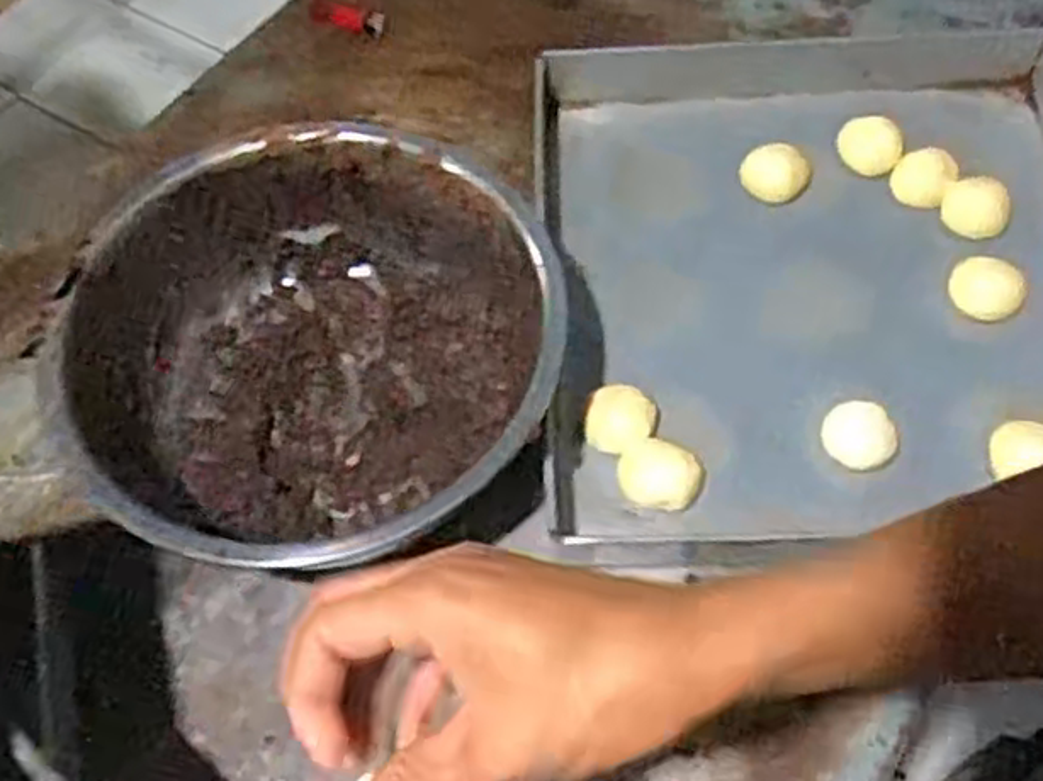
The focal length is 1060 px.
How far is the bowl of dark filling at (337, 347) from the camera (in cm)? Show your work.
Edges: (46, 347), (566, 347)
Real span: about 38.1 cm
Span in pixels = 566 - 46 = 520 px
Depth = focal length * real span / span in pixels = 1060 * 38.1 / 520 = 77.7 cm
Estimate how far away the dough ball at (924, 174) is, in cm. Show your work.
Edges: (889, 177), (959, 177)
Real span: about 5.9 cm
Span in pixels = 959 - 889 = 70 px
Depth = focal length * real span / span in pixels = 1060 * 5.9 / 70 = 89.3 cm
